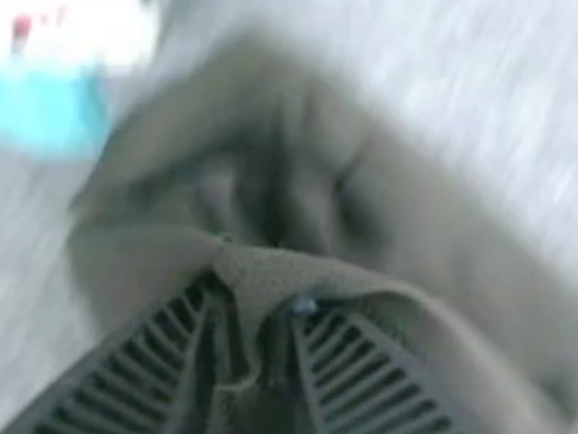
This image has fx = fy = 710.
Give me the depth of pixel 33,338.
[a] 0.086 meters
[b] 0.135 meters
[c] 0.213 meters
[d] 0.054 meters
c
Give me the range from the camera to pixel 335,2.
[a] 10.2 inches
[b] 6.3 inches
a
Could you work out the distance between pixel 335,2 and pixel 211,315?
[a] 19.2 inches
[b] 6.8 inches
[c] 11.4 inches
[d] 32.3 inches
b
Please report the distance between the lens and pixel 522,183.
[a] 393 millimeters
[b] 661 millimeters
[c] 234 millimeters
c
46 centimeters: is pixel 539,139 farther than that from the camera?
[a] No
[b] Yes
a
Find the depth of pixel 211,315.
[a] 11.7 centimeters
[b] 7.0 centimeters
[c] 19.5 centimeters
a
